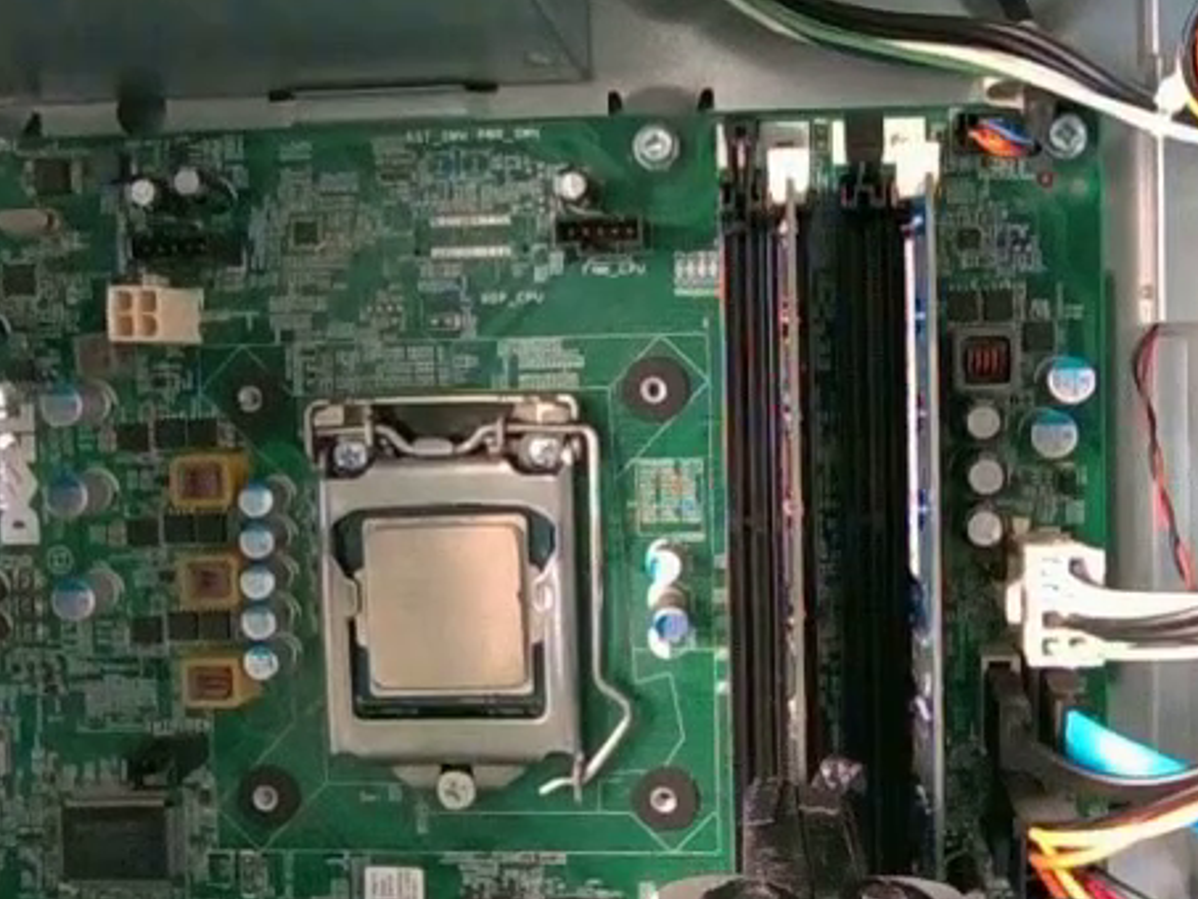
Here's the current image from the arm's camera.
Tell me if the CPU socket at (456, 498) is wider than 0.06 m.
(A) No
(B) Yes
(A) No

